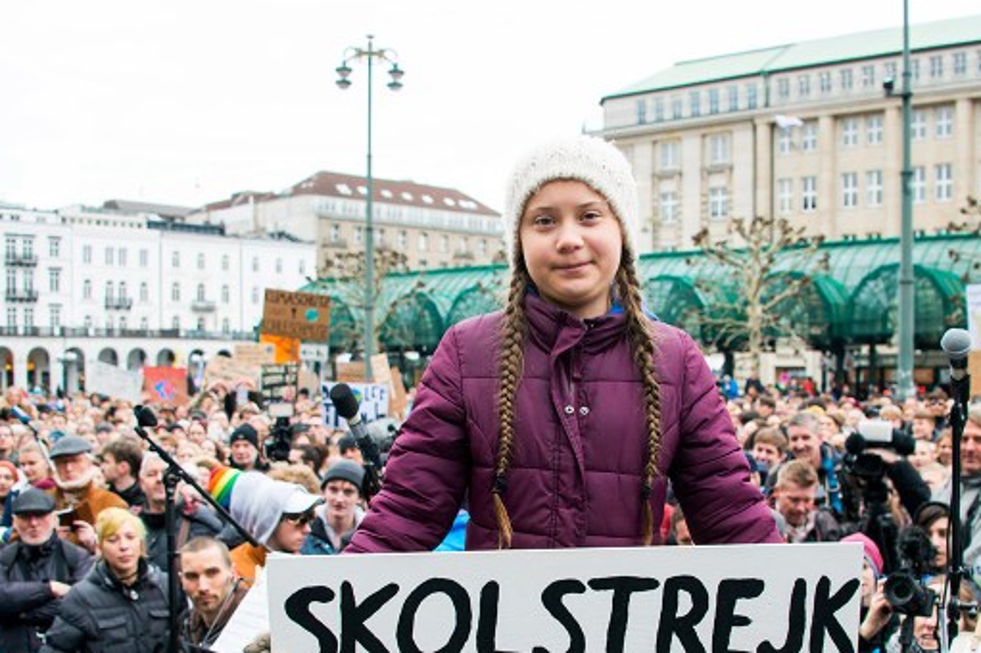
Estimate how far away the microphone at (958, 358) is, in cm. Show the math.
Edge pixels: (952, 328), (967, 378)
Actual size parallel to the image plane: about 15.3 cm
Size in pixels = sqrt((967 - 952)^2 + (378 - 328)^2) = 52 px
Focal length: about 1200 px
Depth = focal length * actual size / size in pixels = 1200 * 15.3 / 52 = 353.1 cm
